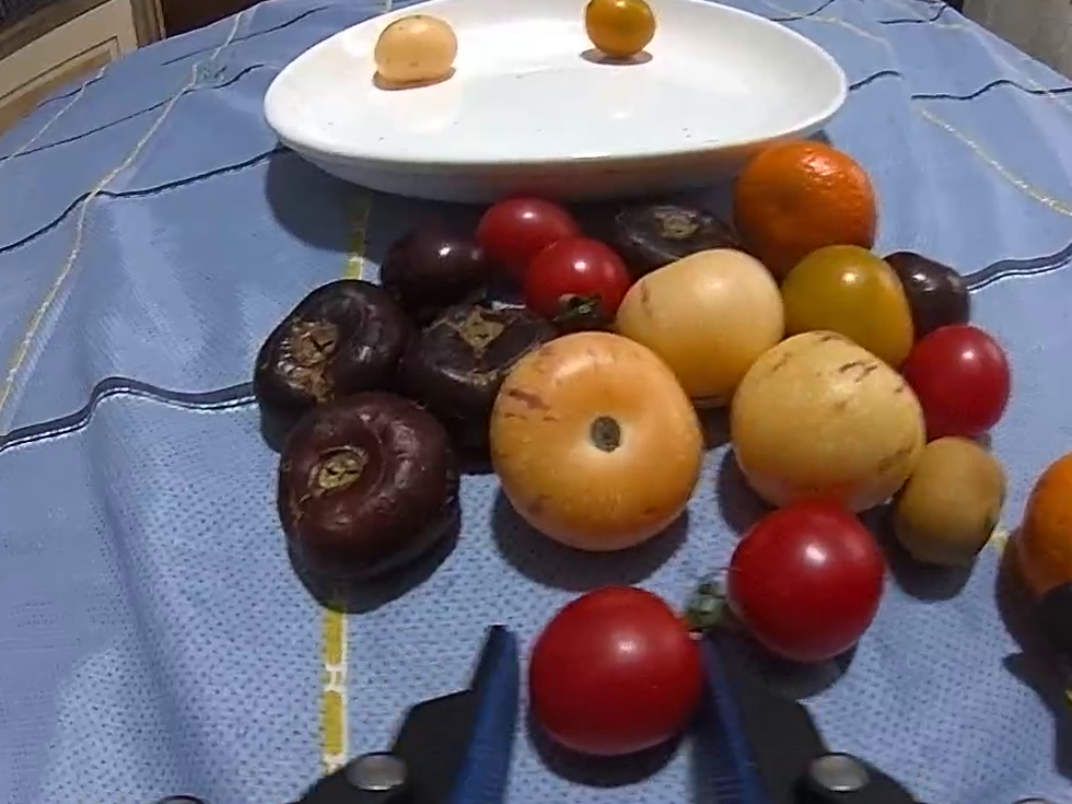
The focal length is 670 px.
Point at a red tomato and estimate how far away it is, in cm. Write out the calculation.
Pixel: (617, 661)
Edge pixels: (529, 671), (701, 671)
Size in the image = 701 - 529 = 172 px
Physical size ≈ 2.8 cm
Distance from the camera = focal length · physical size / size in the image = 670 · 2.8 / 172 = 10.9 cm
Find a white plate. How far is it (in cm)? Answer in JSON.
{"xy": [526, 118], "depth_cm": 26.0}
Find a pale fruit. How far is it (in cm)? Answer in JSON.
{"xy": [824, 424], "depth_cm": 12.2}
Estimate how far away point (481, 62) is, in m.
0.30
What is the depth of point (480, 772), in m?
0.08
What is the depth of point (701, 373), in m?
0.14
